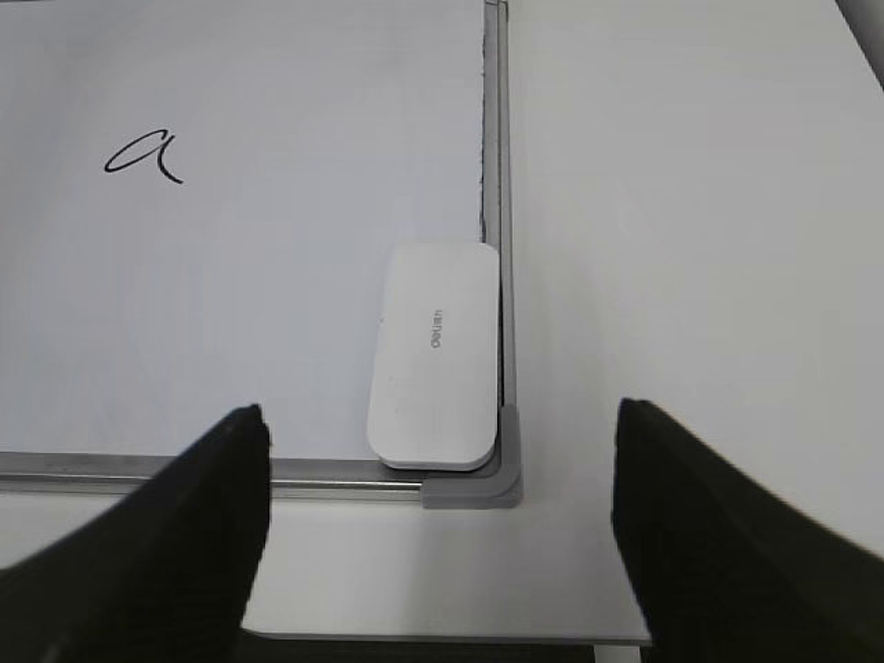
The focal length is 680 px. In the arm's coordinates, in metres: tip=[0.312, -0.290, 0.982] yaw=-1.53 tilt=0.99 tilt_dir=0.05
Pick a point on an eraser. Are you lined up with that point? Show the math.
Eraser: pixel (435, 352)
Spot straight below the gripper: (444, 619)
Gap right in the picture ≈ -0.002 m
Gap up in the picture ≈ 0.115 m
Picture right, in the arm's axes = (cos(yaw), sin(yaw)) = (cos(-1.53), sin(-1.53)) = (0.041, -0.999)
Picture up, in the arm's axes = (-sin(yaw), cos(yaw)) = (0.999, 0.041)
Move = gap right × picture right + gap up × picture up = -0.002 × (0.041, -0.999) + 0.115 × (0.999, 0.041) = (0.115, 0.007) m
New position = tip + move = (0.312, -0.290) + (0.115, 0.007) = (0.427, -0.283) m
Distance to move = √(0.115² + 0.007²) = 0.115 m
Lined up (within 0.02 m)? 0.115 ≥ 0.02, so no
